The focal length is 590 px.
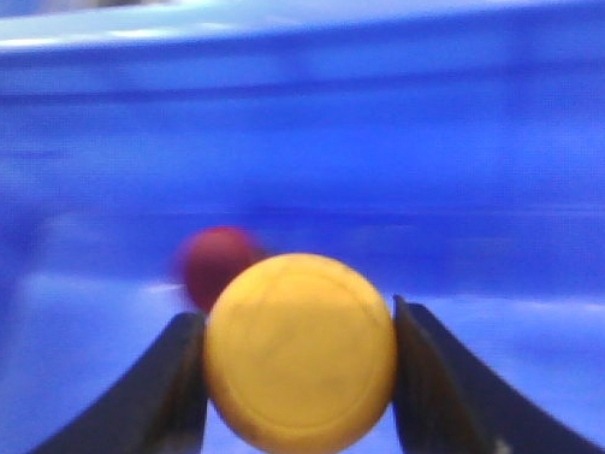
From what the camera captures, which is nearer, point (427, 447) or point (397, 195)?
point (427, 447)

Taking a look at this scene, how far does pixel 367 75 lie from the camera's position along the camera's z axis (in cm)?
19.3

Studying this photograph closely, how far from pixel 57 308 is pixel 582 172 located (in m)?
0.281

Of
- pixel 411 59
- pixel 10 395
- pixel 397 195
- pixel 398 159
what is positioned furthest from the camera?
pixel 10 395

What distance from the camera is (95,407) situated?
82 mm

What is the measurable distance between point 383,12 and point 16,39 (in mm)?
127

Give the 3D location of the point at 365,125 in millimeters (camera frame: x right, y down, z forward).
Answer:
(24, -39, 224)

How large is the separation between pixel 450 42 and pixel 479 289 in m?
0.147

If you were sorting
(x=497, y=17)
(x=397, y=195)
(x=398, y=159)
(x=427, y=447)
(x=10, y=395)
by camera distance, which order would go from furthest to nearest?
(x=10, y=395)
(x=397, y=195)
(x=398, y=159)
(x=497, y=17)
(x=427, y=447)

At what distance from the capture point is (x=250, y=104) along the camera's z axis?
0.712 ft

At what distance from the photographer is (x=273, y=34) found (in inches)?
7.01

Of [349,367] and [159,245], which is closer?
[349,367]

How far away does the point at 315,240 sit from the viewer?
0.316 meters

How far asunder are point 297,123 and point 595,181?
0.128 metres

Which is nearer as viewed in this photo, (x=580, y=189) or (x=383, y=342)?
(x=383, y=342)

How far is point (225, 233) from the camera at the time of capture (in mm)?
247

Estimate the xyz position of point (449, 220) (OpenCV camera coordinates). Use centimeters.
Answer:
(7.4, -0.3, 30.0)

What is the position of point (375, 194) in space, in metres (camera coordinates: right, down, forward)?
(0.035, -0.016, 0.285)

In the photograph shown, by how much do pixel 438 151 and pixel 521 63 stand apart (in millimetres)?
62

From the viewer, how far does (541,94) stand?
196 millimetres

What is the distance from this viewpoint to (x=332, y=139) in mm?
237

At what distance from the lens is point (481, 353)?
0.279m
